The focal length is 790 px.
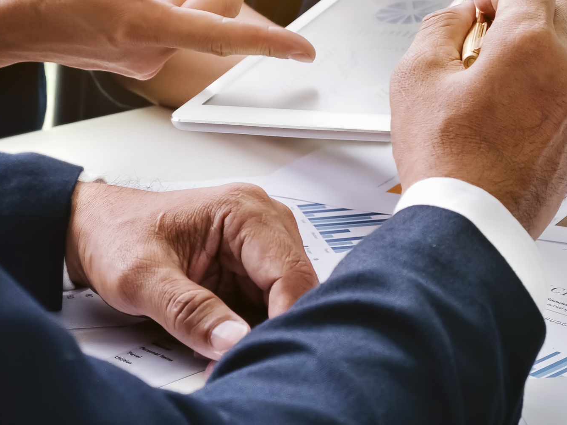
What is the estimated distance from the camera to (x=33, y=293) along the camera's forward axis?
1.95 ft

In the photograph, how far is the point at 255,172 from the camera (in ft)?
2.69

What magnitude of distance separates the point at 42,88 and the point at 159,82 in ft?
0.89

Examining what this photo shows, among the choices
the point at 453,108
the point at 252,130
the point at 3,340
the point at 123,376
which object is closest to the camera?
the point at 3,340

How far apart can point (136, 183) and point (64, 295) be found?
18 centimetres

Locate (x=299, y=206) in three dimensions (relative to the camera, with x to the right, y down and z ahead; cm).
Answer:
(2, -1, 74)

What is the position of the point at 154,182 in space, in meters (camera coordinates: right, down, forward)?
(-0.13, -0.03, 0.79)

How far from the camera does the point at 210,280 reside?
1.86ft

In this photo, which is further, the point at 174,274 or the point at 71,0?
the point at 71,0

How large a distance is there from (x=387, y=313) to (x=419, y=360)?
24 millimetres

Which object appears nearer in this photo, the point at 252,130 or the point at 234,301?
the point at 234,301

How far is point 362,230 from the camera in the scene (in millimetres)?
695

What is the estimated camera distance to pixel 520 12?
0.51 meters

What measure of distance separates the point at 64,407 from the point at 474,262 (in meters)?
0.20

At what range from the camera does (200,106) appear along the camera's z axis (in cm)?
84

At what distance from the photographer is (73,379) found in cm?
26

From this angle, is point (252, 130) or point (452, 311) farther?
point (252, 130)

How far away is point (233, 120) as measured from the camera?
0.81 m

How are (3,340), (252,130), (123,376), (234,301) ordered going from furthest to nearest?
(252,130), (234,301), (123,376), (3,340)

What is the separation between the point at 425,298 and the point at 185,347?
0.23 metres

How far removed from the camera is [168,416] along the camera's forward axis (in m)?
0.29

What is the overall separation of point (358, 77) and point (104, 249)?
0.39 metres

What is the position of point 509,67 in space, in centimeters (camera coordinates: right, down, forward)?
(14, -9, 48)
